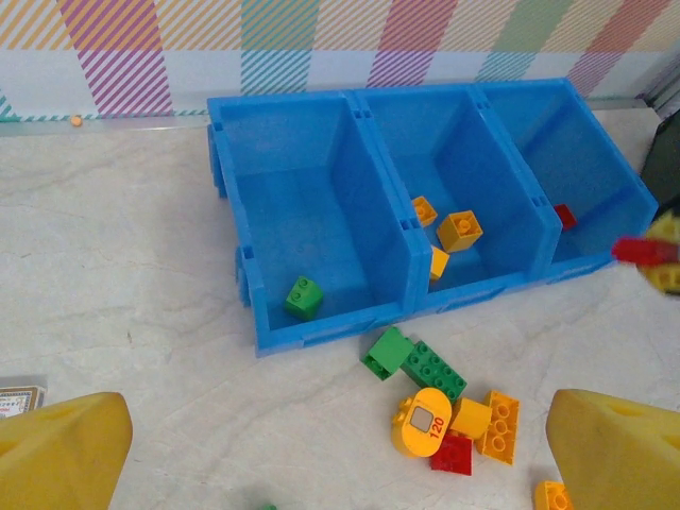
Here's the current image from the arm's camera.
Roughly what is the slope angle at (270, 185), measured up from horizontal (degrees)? 2 deg.
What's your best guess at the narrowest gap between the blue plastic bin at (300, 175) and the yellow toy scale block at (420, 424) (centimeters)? 7 centimeters.
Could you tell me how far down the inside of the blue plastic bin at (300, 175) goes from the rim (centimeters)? 11 centimeters.
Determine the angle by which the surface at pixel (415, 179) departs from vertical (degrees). 89 deg.
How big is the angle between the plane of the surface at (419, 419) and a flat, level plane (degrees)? 3 deg.
